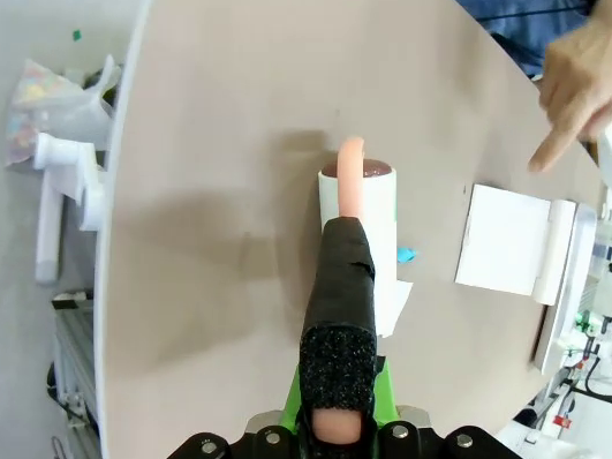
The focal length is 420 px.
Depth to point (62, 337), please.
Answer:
Maybe 73.7 centimeters.
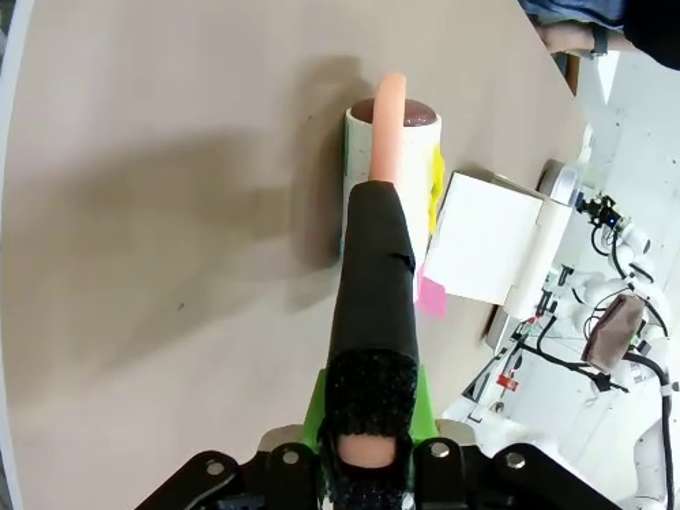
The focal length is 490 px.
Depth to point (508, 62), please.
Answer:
Maybe 41.1 centimeters.
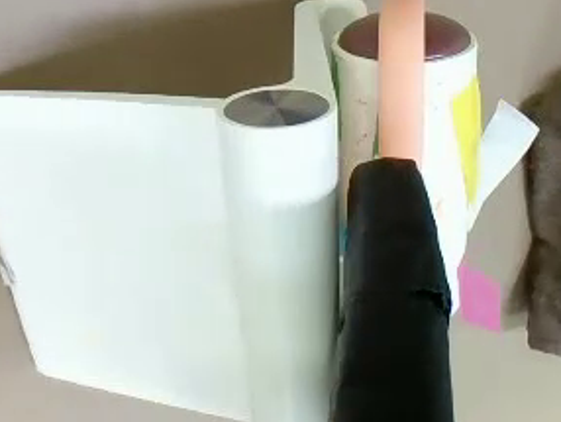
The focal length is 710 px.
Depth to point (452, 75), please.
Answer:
Maybe 18.5 centimeters.
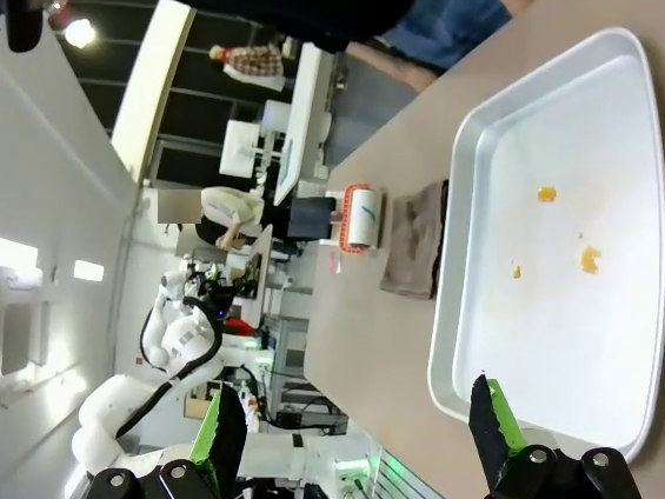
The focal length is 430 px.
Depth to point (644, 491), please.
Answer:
Maybe 20.6 centimeters.
